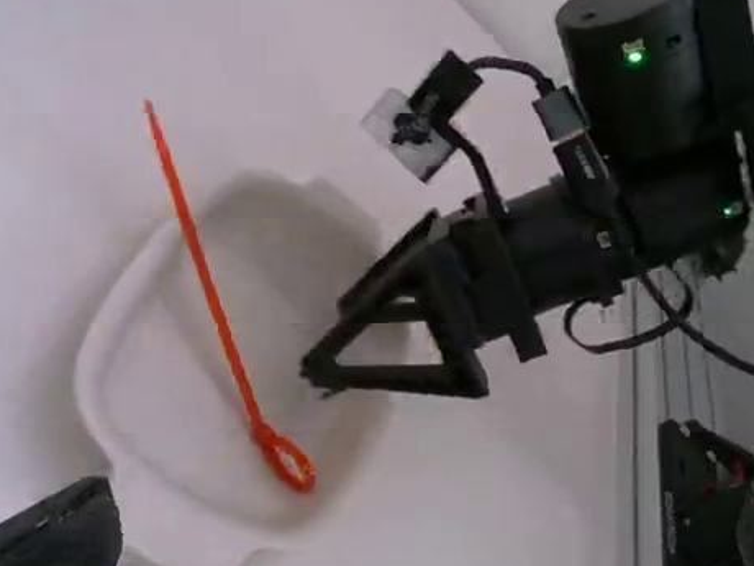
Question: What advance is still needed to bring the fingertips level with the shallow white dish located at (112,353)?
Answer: Around 17.1 cm.

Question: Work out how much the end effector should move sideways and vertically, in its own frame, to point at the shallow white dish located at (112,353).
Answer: Left by 14.2 cm; down by 8.4 cm.

